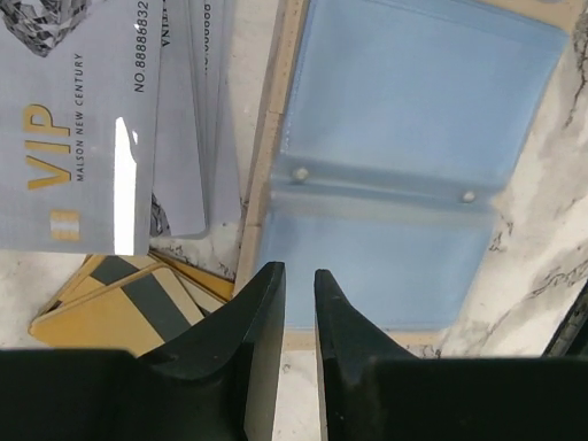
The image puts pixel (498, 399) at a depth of 31mm.
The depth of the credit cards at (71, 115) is 135mm.
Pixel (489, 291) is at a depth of 214mm.
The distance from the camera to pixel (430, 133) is 159mm.
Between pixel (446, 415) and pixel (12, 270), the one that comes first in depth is pixel (446, 415).
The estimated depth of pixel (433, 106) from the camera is 154mm.
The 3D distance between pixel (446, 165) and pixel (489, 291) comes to 82mm.
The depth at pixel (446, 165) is 167mm.
